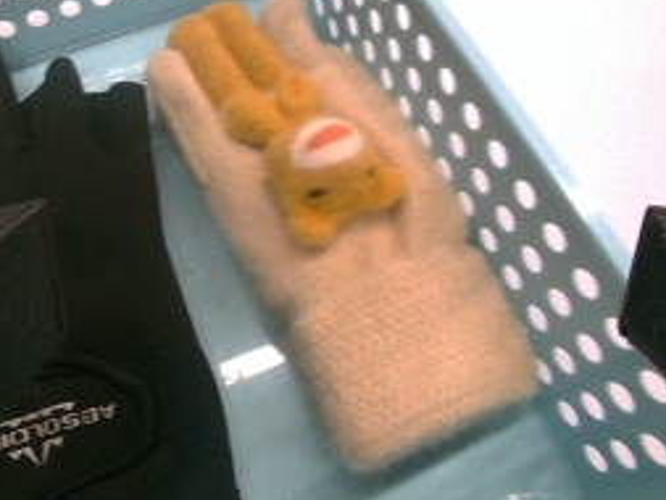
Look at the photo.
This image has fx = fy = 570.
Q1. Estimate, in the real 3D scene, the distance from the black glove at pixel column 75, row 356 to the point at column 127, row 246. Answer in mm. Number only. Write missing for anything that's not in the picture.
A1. 39

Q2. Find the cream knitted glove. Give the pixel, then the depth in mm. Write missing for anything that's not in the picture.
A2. column 380, row 303, 174 millimetres

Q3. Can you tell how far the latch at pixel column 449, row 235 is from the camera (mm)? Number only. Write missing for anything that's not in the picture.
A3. missing

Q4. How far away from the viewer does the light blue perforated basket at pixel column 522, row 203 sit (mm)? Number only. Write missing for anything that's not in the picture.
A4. 170

